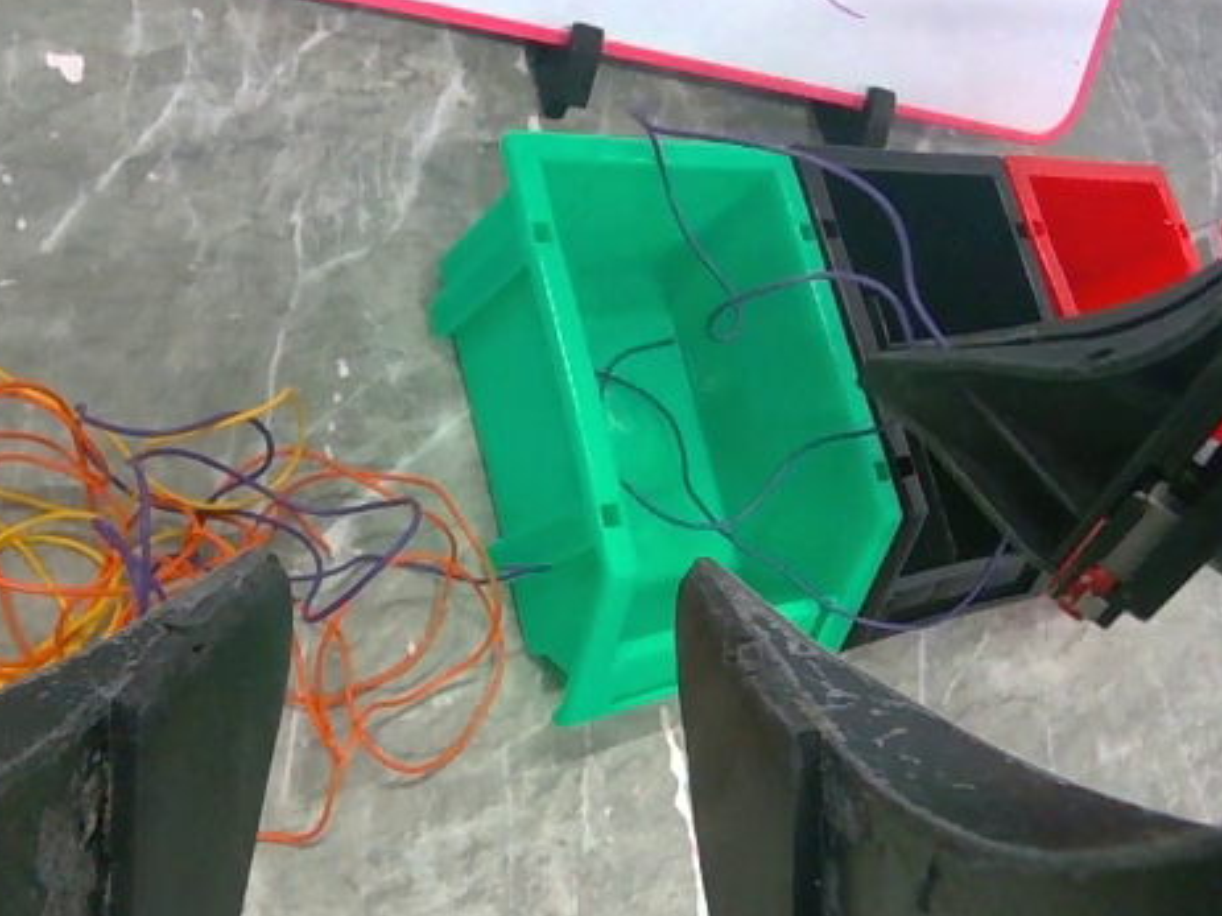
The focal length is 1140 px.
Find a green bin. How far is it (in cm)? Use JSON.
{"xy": [589, 225], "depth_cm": 41.1}
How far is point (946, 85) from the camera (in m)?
0.522
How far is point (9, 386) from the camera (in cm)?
32.7
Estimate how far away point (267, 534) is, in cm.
36.1
